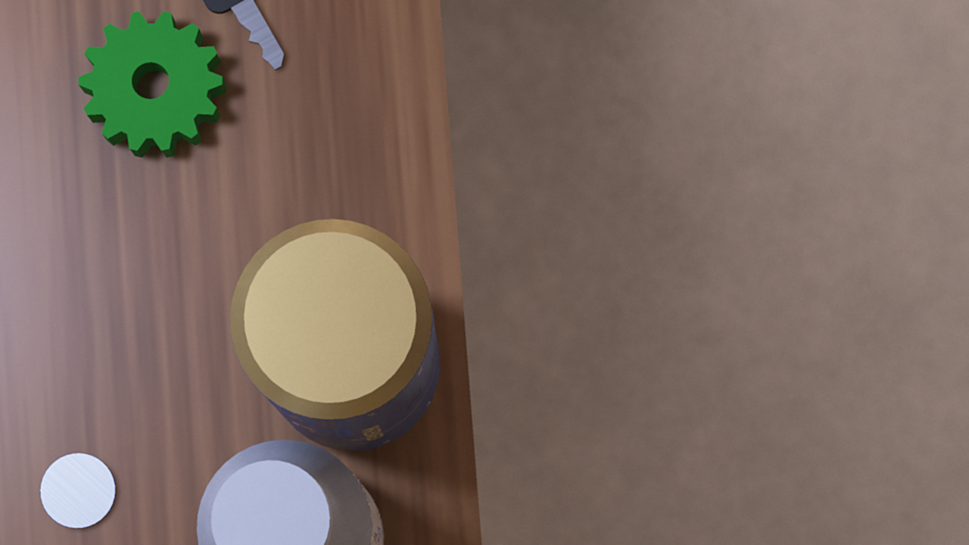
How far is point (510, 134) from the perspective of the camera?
167.4 cm

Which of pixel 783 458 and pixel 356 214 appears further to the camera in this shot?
pixel 783 458

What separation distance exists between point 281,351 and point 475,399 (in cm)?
94.6

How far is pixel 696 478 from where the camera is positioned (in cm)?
164.7

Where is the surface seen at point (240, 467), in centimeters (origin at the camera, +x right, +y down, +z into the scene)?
(-6.5, 5.2, 72.3)

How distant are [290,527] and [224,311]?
0.553 ft

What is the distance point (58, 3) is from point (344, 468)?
21.0cm

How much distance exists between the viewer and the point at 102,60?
843 millimetres

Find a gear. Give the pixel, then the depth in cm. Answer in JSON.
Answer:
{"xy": [139, 60], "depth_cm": 84.3}

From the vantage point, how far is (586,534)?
1642 millimetres

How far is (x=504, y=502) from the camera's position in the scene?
5.396 ft

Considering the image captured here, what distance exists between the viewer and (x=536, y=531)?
64.66 inches

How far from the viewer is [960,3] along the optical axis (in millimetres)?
1685

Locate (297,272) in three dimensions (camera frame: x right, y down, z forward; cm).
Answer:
(-4.9, 0.0, 71.3)

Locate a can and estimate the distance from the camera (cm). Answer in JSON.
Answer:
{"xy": [338, 333], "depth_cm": 71.1}

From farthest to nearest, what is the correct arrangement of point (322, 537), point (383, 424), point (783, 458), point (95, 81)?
point (783, 458)
point (95, 81)
point (383, 424)
point (322, 537)

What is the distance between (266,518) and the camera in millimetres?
690

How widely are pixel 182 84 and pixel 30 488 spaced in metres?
0.133

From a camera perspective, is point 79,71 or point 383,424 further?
point 79,71
